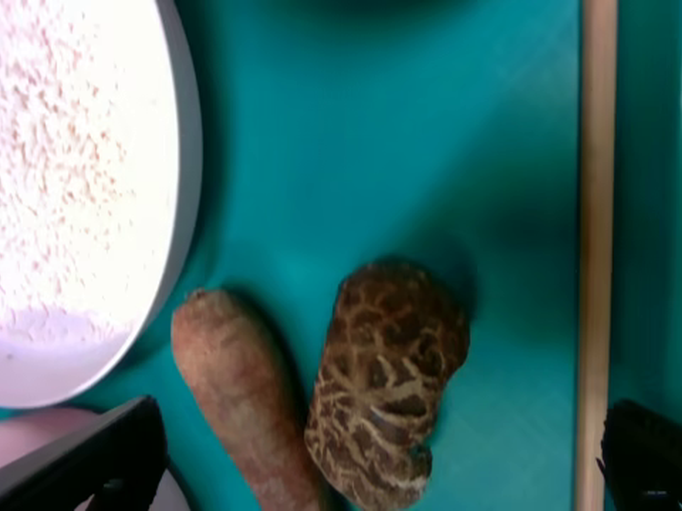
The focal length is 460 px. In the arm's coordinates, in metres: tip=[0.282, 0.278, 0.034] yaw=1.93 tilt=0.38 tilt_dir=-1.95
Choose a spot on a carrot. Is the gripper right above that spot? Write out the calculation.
Carrot: at (226, 354)
Where the gripper would land: (396, 397)
Offset right in the picture ≈ -0.048 m
Offset up in the picture ≈ 0.004 m
Picture right, in the arm's axes = (cos(yaw), sin(yaw)) = (cos(1.93), sin(1.93)) = (-0.352, 0.936)
Picture up, in the arm's axes = (-sin(yaw), cos(yaw)) = (-0.936, -0.352)
Move = offset right × picture right + offset up × picture up = -0.048 × (-0.352, 0.936) + 0.004 × (-0.936, -0.352) = (0.013, -0.046) m
Goal = tip + move = (0.282, 0.278) + (0.013, -0.046) = (0.295, 0.232) m
Distance to move = √(0.013² + (-0.046)²) = 0.048 m
Lined up (within 0.02 m)? 0.048 ≥ 0.02, so no
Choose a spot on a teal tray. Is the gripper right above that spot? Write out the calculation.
Teal tray: at (391, 108)
Where the gripper would land: (396, 397)
Offset right in the picture ≈ -0.010 m
Offset up in the picture ≈ 0.068 m
Picture right, in the arm's axes = (cos(yaw), sin(yaw)) = (cos(1.93), sin(1.93)) = (-0.352, 0.936)
Picture up, in the arm's axes = (-sin(yaw), cos(yaw)) = (-0.936, -0.352)
Move = offset right × picture right + offset up × picture up = -0.010 × (-0.352, 0.936) + 0.068 × (-0.936, -0.352) = (-0.060, -0.033) m
Goal = tip + move = (0.282, 0.278) + (-0.060, -0.033) = (0.222, 0.245) m
Distance to move = √((-0.060)² + (-0.033)²) = 0.068 m
Lined up (within 0.02 m)? 0.068 ≥ 0.02, so no
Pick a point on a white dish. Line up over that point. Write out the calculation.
White dish: at (3, 374)
Where the gripper would land: (396, 397)
Offset right in the picture ≈ -0.155 m
Offset up in the picture ≈ -0.023 m (as if seen from straight overhead; perspective puts the point's pixel above the landing spot)
Picture right, in the arm's axes = (cos(yaw), sin(yaw)) = (cos(1.93), sin(1.93)) = (-0.352, 0.936)
Picture up, in the arm's axes = (-sin(yaw), cos(yaw)) = (-0.936, -0.352)
Move = offset right × picture right + offset up × picture up = -0.155 × (-0.352, 0.936) + (-0.023) × (-0.936, -0.352) = (0.076, -0.137) m
Goal = tip + move = (0.282, 0.278) + (0.076, -0.137) = (0.358, 0.141) m
Distance to move = √(0.076² + (-0.137)²) = 0.157 m
Already lined up (within 0.02 m)? 0.157 ≥ 0.02, so no
